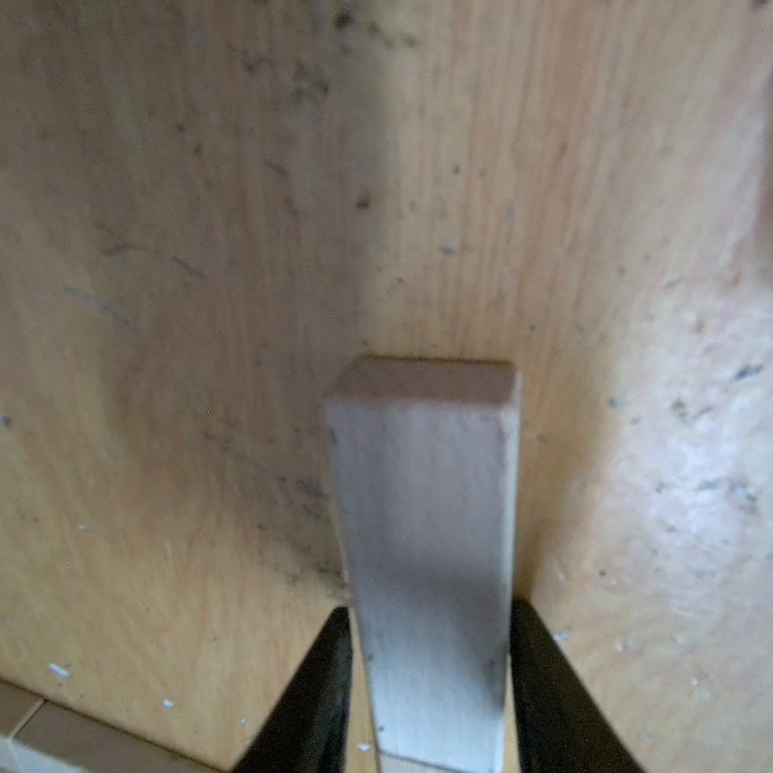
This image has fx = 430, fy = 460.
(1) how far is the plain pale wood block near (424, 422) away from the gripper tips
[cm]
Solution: 5.6
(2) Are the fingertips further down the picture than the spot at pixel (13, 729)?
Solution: no
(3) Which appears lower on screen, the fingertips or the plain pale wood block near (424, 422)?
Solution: the fingertips
